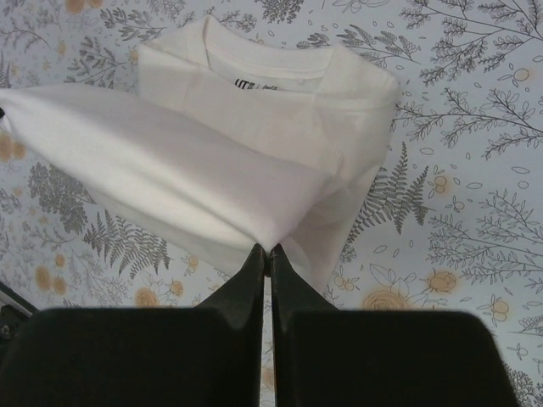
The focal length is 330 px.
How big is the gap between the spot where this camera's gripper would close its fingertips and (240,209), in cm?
2.3

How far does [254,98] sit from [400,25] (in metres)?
0.145

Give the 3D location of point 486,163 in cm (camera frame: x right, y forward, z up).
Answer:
(16.7, 25.6, 3.4)

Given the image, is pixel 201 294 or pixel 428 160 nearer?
pixel 428 160

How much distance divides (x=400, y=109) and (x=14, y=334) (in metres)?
0.669

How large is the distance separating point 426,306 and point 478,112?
0.163 meters

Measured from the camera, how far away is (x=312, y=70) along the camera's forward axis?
308 millimetres

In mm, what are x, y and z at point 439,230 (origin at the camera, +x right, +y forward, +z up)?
(138, 274, -19)

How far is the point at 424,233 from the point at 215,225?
19.5cm

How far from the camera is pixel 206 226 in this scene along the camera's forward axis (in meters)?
0.164

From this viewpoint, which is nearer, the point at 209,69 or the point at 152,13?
the point at 209,69

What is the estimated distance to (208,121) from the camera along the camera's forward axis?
0.360 meters

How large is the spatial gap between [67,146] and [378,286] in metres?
0.265

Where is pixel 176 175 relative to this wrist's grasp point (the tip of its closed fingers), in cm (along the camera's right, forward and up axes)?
(-4.8, 2.3, 3.6)

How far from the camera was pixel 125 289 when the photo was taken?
0.434m

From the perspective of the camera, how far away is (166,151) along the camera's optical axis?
0.185 meters

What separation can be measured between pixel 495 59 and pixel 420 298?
19.8cm

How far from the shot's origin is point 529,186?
0.246 metres

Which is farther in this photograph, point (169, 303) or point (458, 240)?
point (169, 303)

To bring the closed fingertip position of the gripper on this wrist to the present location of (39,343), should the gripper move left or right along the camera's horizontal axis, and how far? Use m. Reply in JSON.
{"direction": "left", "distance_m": 0.021}

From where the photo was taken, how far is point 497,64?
0.815 feet

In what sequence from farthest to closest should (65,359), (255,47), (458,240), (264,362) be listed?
(255,47)
(458,240)
(264,362)
(65,359)

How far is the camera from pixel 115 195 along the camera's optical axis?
0.610 ft

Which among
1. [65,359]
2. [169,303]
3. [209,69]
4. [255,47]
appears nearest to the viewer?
[65,359]

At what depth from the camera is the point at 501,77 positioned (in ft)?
0.814

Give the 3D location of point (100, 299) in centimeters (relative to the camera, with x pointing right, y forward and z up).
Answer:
(-23.7, 45.8, -12.8)

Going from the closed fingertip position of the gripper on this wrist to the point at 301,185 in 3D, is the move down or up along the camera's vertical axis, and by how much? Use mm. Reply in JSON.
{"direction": "up", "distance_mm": 31}
